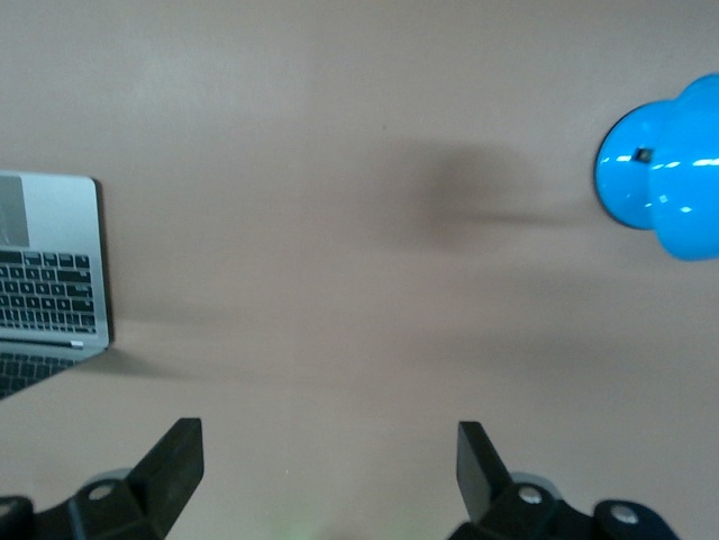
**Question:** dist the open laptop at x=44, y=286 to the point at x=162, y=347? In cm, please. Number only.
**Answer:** 15.6

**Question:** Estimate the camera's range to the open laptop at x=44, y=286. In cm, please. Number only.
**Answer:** 52.4

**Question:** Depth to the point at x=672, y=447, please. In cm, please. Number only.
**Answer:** 57.1

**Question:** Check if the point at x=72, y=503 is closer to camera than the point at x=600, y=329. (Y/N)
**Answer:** Y

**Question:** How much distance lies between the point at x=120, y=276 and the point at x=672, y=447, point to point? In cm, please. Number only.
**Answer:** 74.2

